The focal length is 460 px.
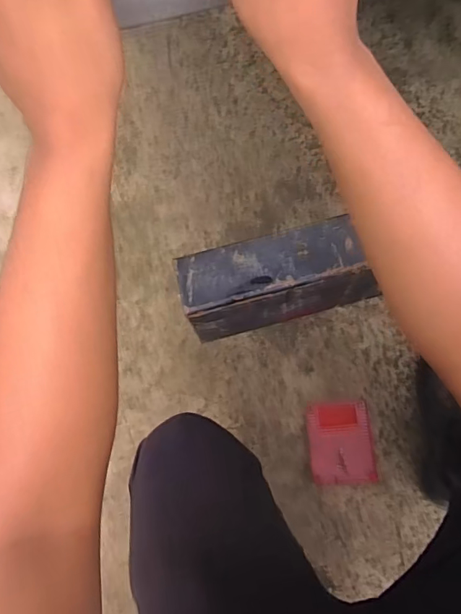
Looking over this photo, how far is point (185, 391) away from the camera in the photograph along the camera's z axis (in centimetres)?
91.1

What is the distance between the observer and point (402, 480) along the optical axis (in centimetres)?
82.7

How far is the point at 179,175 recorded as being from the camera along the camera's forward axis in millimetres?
1038

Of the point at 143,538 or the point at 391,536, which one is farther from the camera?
the point at 391,536

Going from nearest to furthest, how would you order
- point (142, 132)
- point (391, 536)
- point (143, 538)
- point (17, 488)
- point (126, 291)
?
point (17, 488), point (143, 538), point (391, 536), point (126, 291), point (142, 132)

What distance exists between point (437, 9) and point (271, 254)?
3.732ft

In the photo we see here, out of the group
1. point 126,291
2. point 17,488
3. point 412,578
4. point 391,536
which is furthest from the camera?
point 126,291

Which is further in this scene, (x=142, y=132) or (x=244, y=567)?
(x=142, y=132)

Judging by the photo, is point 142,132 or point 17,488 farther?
point 142,132

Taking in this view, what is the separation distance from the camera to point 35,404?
26.6 centimetres

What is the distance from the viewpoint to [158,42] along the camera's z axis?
3.807 ft

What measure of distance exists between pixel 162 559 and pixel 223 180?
30.48 inches

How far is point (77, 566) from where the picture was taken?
0.273m

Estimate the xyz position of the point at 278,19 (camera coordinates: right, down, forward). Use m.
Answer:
(0.026, -0.155, 0.240)

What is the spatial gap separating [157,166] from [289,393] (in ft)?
1.937

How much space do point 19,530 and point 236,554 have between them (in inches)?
11.96

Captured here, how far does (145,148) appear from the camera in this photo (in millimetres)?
1063

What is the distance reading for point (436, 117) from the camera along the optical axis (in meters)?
1.034

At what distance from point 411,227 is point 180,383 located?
71.0 cm

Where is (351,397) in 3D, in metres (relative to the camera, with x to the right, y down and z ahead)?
(0.232, 0.174, 0.877)

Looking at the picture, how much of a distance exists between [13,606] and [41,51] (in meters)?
0.285

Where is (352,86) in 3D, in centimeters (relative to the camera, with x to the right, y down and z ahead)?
(6.7, -12.1, 24.6)

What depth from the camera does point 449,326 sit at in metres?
0.280
